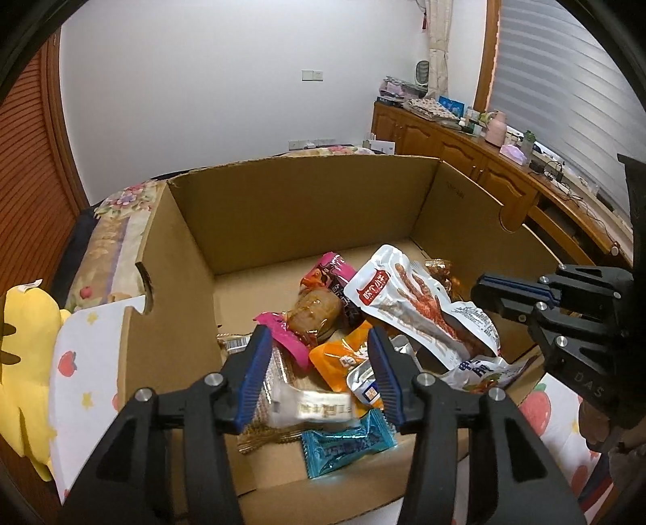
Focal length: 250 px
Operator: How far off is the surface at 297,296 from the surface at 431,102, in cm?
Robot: 191.1cm.
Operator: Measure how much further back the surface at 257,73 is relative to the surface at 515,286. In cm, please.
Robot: 119.0cm.
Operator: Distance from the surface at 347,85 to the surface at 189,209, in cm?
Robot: 201.7cm.
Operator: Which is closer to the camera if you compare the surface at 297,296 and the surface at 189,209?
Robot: The surface at 189,209.
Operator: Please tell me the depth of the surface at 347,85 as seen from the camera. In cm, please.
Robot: 159.7cm.
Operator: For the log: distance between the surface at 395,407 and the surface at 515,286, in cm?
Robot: 10.7cm.
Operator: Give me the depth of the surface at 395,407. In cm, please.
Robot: 7.0cm.
